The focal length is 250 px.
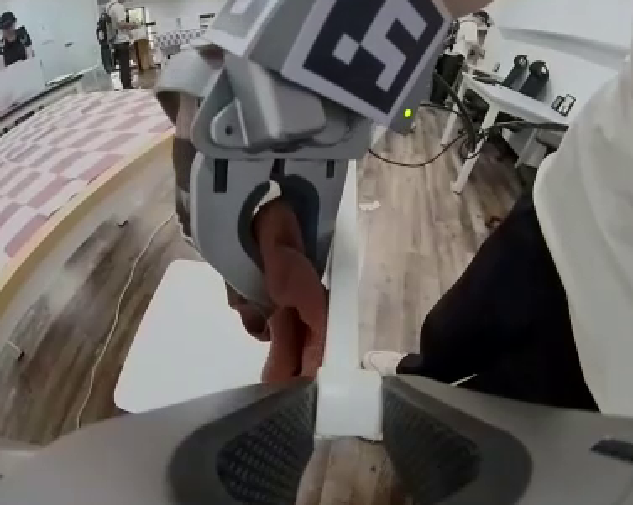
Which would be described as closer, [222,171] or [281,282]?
[222,171]

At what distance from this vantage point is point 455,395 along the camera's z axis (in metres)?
0.080

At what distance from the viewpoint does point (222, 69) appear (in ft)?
0.260

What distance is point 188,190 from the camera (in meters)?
0.120

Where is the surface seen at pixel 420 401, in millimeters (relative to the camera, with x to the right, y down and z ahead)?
(39, 58, 83)

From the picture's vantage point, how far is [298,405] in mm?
96

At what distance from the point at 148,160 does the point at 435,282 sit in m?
1.192

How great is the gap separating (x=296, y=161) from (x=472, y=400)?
13.3cm

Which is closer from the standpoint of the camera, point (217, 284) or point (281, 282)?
point (281, 282)

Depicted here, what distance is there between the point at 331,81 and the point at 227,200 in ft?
0.212

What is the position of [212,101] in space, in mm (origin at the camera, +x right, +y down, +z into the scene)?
(-40, -56, 84)

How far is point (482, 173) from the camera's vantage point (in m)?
1.912

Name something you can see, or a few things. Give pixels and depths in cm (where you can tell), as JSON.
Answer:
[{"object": "white rail", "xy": [343, 269], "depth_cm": 14.3}, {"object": "curved checkered platform", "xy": [2, 218]}]

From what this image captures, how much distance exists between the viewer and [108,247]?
119.2cm

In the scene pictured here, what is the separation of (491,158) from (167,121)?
2.782 metres

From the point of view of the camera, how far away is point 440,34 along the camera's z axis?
0.076 meters

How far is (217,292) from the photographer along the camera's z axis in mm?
598

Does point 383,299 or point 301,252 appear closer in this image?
point 301,252
